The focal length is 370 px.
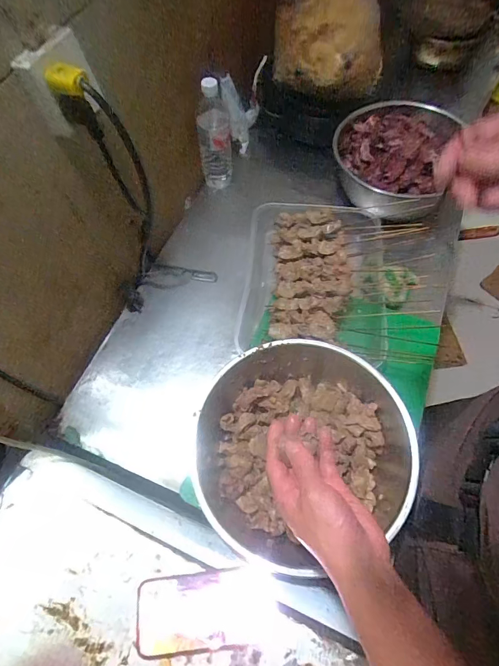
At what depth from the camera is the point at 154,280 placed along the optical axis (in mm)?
792

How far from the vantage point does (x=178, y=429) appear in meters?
0.671

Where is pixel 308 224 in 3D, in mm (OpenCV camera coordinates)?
(122, -224, 761)

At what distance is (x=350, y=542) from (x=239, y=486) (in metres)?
0.256

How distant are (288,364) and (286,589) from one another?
31.0cm

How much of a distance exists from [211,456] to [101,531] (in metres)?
0.176

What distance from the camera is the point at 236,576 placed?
0.468 m

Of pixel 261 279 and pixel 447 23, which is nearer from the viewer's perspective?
pixel 261 279

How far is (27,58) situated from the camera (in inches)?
16.56

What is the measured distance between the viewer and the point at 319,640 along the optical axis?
0.442 metres

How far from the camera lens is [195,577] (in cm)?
47.0

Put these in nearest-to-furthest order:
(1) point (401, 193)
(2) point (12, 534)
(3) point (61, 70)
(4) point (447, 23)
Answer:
(3) point (61, 70) < (2) point (12, 534) < (1) point (401, 193) < (4) point (447, 23)

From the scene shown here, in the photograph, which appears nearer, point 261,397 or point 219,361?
point 261,397

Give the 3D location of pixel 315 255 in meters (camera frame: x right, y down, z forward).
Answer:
(0.130, -0.152, 0.724)

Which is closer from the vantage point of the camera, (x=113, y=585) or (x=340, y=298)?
(x=113, y=585)

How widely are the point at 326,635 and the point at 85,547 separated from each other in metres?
0.327

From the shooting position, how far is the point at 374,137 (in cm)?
76.6

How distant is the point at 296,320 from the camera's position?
661mm

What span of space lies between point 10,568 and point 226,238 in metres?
0.689

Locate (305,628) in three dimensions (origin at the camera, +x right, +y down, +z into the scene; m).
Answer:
(0.068, 0.358, 0.447)

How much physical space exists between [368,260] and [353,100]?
533 mm

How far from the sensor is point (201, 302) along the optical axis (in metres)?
0.772

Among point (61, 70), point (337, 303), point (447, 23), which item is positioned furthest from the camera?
point (447, 23)
